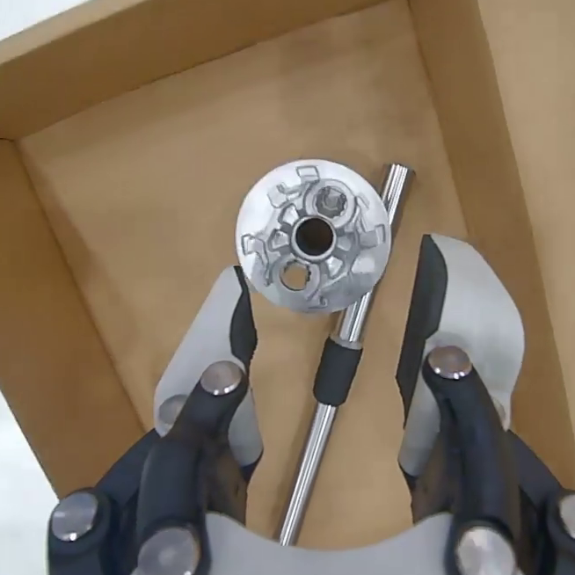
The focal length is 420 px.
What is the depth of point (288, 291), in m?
0.158
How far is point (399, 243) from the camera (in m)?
0.211
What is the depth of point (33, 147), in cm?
20.5
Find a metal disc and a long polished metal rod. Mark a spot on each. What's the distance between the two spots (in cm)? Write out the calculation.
Metal disc: pixel (311, 226), depth ≈ 15.4 cm
Long polished metal rod: pixel (346, 332), depth ≈ 20.7 cm
Offset in the image plane ≈ 5.2 cm
Depth offset = 20.7 - 15.4 = 5.3 cm
Distance = sqrt(offset in the image plane^2 + depth offset^2) = sqrt(5.2^2 + 5.3^2) = 7.4 cm
